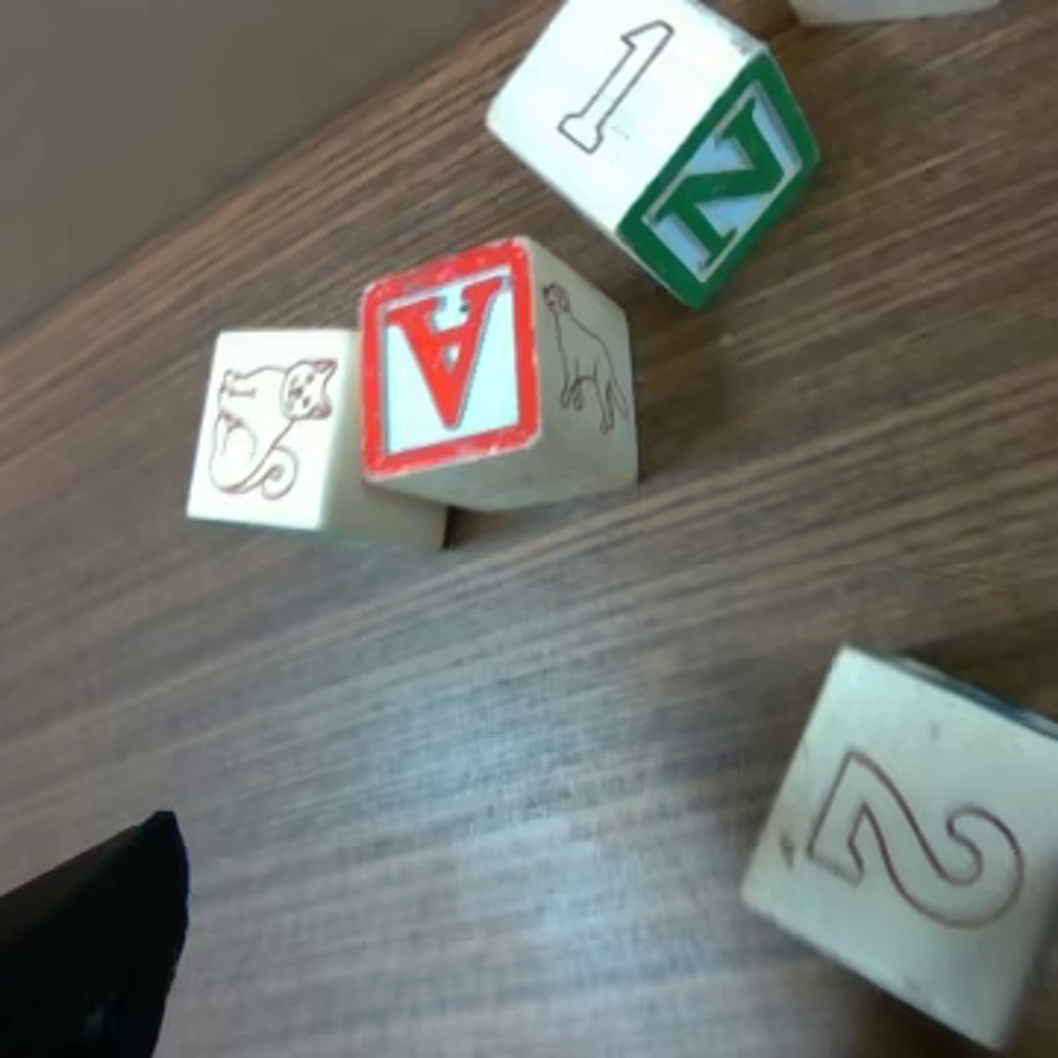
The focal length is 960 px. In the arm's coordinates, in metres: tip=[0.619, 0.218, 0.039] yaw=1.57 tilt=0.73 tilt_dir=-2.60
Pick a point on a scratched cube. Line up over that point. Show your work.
Scratched cube: pixel (947, 794)
Going straight down, the gripper lands at: (762, 826)
Gap right in the image: about 0.028 m
Gap up in the image: about 0.008 m
Image right, in the arm's axes = (cos(yaw), sin(yaw)) = (cos(1.57), sin(1.57)) = (0.001, 1.000)
Image up, in the arm's axes = (-sin(yaw), cos(yaw)) = (-1.000, 0.001)
Move = gap right * image right + gap up * image up = 0.028 * (0.001, 1.000) + 0.008 * (-1.000, 0.001) = (-0.008, 0.028) m
New position = tip + move = (0.619, 0.218) + (-0.008, 0.028) = (0.611, 0.246) m
Length of the move = sqrt((-0.008)^2 + 0.028^2) = 0.029 m
Lined up before the move (within 0.02 m)? 0.029 >= 0.02, so no
